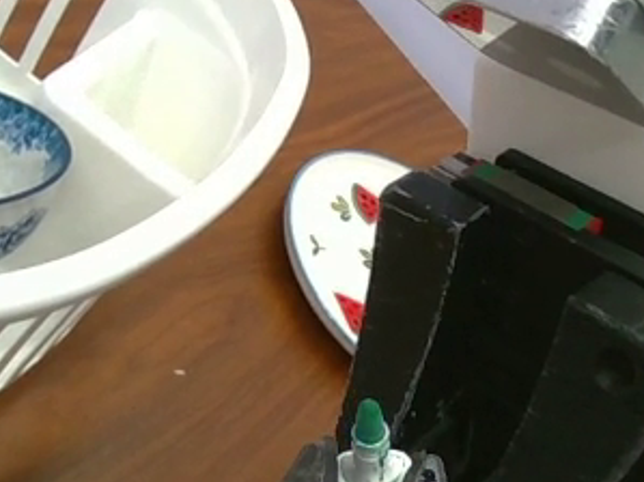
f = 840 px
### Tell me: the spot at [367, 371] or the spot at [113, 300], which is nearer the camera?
The spot at [367, 371]

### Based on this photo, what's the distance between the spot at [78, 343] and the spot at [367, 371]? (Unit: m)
Around 0.282 metres

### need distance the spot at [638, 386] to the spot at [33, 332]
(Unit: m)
Around 0.232 metres

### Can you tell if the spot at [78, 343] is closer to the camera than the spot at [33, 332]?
No

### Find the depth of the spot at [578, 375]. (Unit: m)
Around 0.137 metres

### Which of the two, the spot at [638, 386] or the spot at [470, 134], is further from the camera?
The spot at [470, 134]

